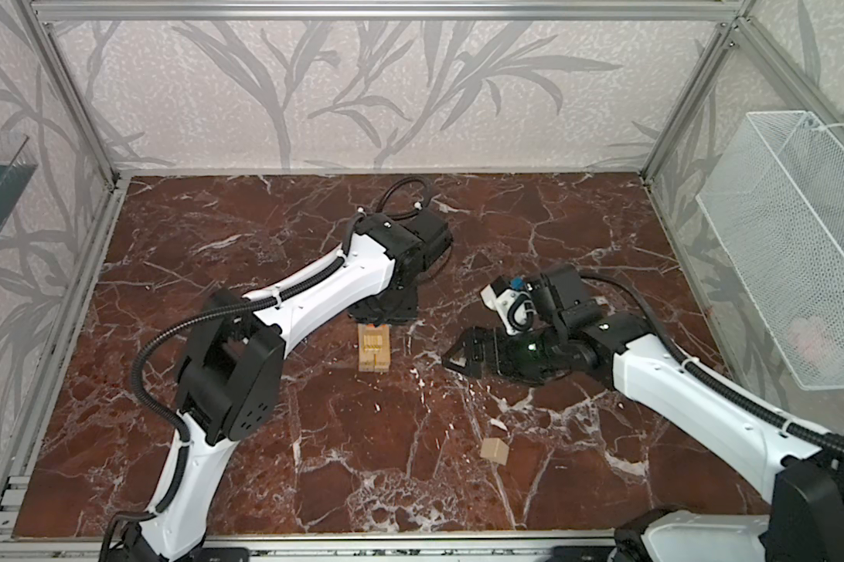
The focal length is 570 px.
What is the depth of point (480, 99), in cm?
115.0
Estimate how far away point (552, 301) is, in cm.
69.5
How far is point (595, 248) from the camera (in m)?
1.117
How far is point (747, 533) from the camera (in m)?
0.504
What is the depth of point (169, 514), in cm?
61.3
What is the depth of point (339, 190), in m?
1.216
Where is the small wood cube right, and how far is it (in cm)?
(495, 448), 85.0 cm
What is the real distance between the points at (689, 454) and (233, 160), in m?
1.005
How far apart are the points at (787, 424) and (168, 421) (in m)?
0.542
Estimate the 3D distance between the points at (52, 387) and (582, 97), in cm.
112.0
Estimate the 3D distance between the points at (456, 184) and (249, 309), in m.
0.773
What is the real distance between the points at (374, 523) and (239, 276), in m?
0.487
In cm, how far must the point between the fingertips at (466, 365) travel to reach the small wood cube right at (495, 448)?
13.4
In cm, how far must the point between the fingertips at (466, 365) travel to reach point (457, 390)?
10.4
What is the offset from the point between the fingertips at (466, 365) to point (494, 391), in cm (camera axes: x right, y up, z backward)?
6.2, -6.3, -8.4
